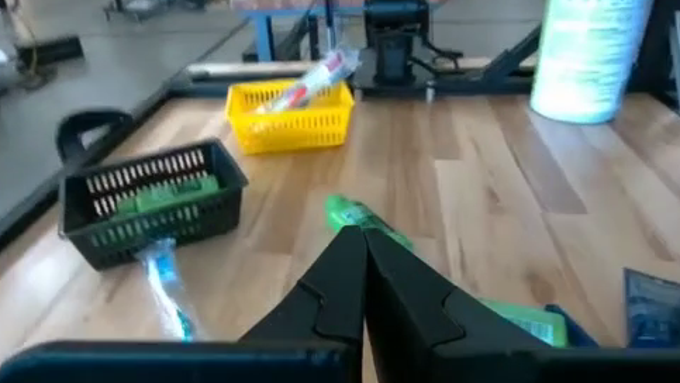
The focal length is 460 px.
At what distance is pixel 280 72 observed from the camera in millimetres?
785

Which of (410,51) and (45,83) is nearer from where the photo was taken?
(410,51)

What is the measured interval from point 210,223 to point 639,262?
1.180ft

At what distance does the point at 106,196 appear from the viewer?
1.456 ft

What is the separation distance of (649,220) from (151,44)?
15.639 feet

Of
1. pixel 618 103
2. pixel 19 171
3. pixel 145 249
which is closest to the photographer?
pixel 145 249

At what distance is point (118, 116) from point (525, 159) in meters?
0.522

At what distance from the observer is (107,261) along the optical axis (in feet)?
1.243

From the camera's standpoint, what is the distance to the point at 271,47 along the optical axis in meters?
1.747

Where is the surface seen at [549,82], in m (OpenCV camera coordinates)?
(0.267, -0.140, 0.588)

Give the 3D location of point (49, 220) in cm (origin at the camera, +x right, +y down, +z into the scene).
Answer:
(-30.0, 3.0, 45.6)

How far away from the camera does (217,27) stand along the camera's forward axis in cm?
470.0

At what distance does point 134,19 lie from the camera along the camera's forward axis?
16.687 feet

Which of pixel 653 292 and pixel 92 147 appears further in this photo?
pixel 92 147

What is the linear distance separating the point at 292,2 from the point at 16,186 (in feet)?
5.641

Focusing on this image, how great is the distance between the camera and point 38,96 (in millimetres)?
3335

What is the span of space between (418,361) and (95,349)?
0.044m

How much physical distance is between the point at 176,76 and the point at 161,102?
9.4 cm

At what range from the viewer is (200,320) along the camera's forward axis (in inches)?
13.33

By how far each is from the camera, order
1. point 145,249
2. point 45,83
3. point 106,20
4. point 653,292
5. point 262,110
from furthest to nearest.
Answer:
1. point 106,20
2. point 45,83
3. point 262,110
4. point 145,249
5. point 653,292

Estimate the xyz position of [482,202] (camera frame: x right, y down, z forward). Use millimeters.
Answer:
(138, 10, 454)

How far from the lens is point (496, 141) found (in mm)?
561

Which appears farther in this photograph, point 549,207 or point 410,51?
point 410,51
